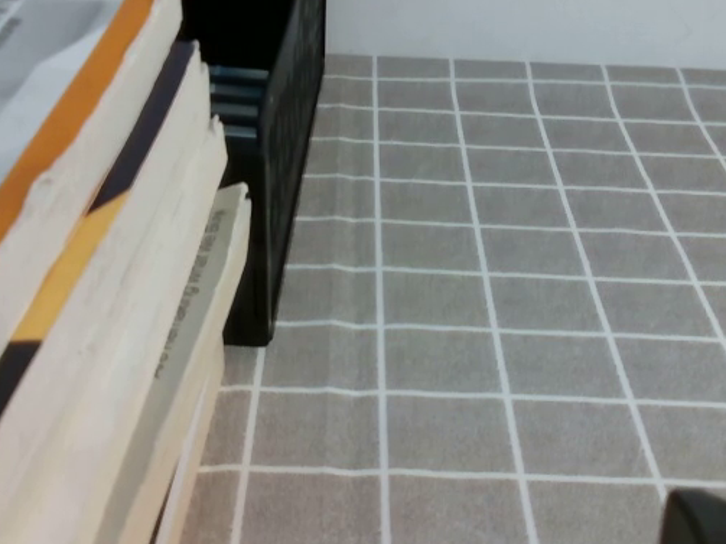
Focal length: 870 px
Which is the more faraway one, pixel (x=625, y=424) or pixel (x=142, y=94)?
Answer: pixel (x=625, y=424)
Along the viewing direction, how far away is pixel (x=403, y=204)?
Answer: 443 mm
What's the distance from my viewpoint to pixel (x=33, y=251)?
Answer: 163 mm
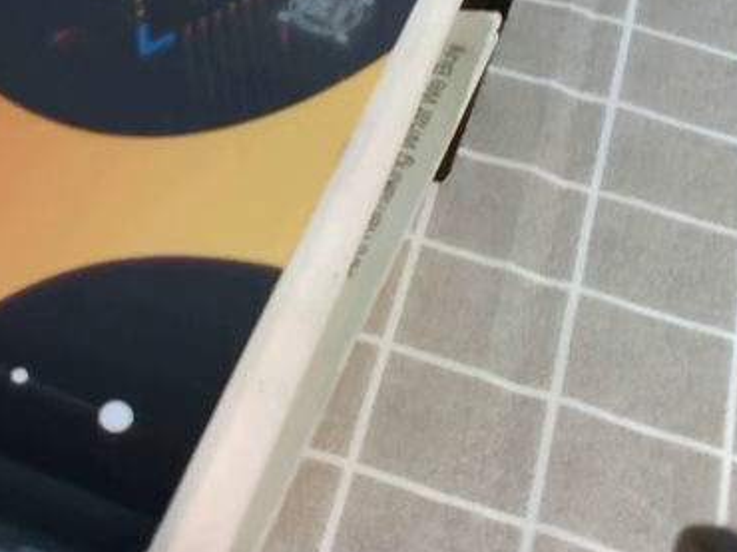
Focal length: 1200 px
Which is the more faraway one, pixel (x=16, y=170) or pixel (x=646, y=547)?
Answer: pixel (x=646, y=547)
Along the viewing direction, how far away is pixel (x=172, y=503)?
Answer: 161 mm
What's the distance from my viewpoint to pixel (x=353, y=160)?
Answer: 211 mm
